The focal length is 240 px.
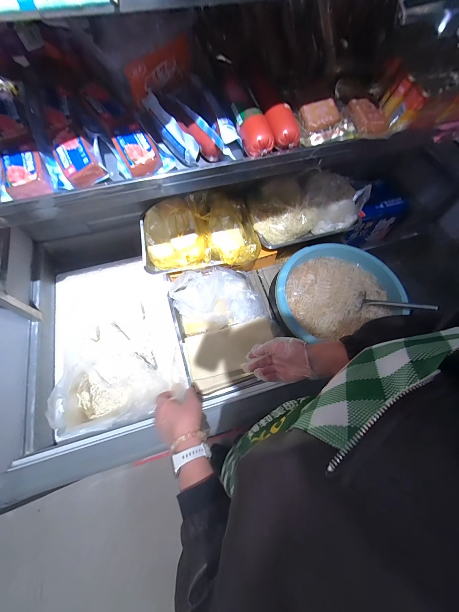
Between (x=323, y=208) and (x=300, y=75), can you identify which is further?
(x=323, y=208)

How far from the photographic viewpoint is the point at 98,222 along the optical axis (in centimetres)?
88.3

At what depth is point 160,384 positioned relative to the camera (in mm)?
752

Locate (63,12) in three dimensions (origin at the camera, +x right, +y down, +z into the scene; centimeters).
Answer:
(-17.9, -31.6, 25.8)

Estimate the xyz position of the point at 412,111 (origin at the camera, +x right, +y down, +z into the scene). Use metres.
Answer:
(0.378, -0.402, 0.497)

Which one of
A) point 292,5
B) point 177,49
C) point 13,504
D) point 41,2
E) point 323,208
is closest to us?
point 41,2

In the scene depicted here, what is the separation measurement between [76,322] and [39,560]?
3.589 ft

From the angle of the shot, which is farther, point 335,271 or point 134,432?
point 335,271

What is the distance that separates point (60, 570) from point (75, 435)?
3.298 feet

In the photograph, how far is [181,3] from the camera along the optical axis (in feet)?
0.93

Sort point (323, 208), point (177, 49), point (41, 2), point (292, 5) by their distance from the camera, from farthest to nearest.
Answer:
point (323, 208)
point (177, 49)
point (292, 5)
point (41, 2)

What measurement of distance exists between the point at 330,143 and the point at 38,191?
0.58m

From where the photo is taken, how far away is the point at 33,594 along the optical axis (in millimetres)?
1006

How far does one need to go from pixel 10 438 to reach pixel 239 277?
0.74 metres

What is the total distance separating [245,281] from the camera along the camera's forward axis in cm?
84.1

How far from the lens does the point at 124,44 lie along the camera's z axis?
41.4cm

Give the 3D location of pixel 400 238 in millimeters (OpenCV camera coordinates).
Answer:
(683, -272, 960)

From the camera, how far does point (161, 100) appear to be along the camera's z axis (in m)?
0.47

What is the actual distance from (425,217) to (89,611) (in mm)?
2169

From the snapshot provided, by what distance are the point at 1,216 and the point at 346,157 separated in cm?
70.9

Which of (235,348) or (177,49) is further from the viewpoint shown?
(235,348)

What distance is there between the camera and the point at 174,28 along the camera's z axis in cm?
42.5

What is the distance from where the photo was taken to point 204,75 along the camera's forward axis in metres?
0.50
